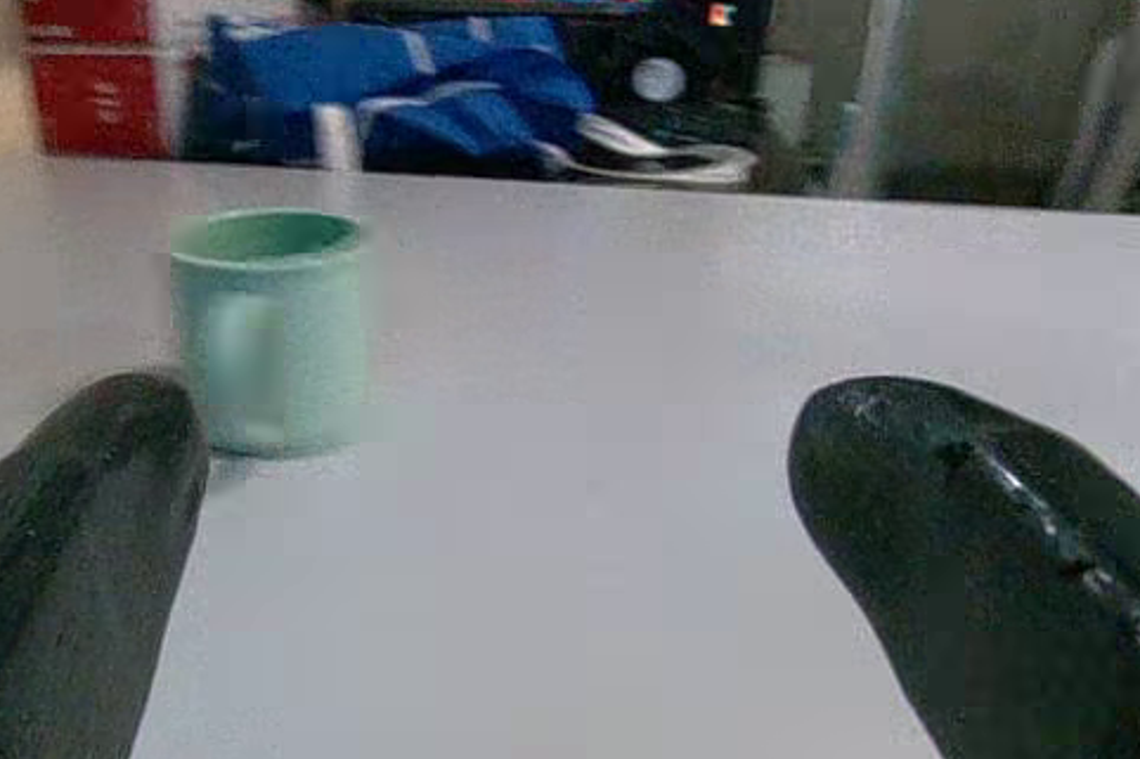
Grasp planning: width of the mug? 6.9 cm
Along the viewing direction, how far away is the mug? 33.6 cm
